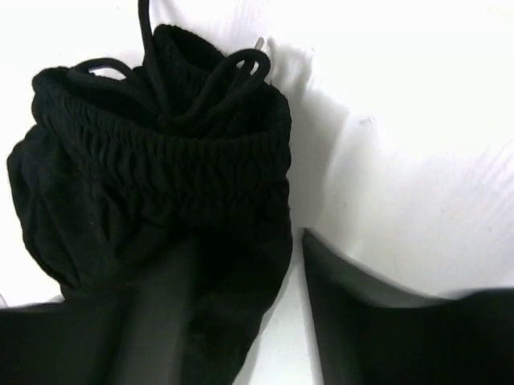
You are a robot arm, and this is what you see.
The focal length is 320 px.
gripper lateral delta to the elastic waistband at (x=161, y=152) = Left 1.3 inches
